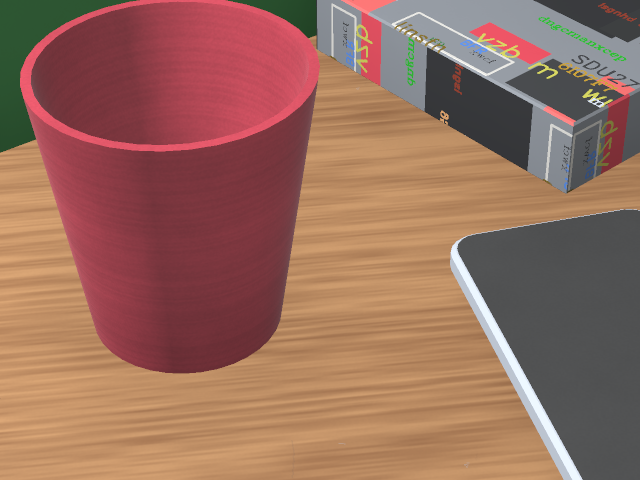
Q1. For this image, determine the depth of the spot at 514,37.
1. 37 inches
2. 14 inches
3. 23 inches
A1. 3.

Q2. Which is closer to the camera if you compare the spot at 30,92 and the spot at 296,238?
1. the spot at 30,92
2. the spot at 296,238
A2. 1.

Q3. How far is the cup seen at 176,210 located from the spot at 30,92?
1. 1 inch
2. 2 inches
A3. 2.

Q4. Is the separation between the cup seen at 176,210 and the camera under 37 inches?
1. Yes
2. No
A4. 1.

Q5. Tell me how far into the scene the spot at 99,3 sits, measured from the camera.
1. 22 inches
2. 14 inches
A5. 1.

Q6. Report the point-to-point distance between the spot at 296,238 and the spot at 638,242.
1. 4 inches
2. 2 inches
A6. 1.

